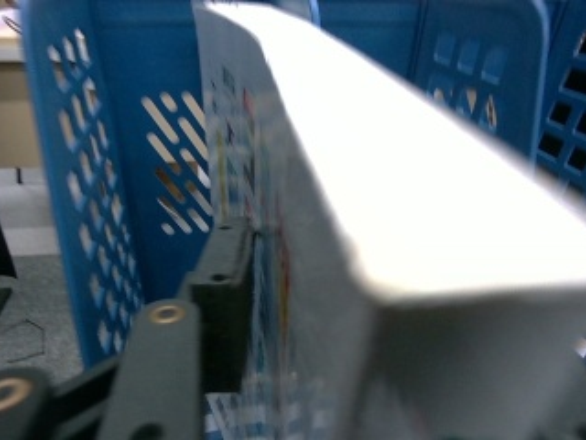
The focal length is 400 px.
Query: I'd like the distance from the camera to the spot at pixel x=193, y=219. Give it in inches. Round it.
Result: That's 10 in.
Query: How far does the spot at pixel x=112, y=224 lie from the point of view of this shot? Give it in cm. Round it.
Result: Estimated at 18 cm.
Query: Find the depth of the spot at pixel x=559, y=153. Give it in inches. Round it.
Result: Estimated at 9 in.
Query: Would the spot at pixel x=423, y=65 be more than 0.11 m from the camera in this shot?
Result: Yes
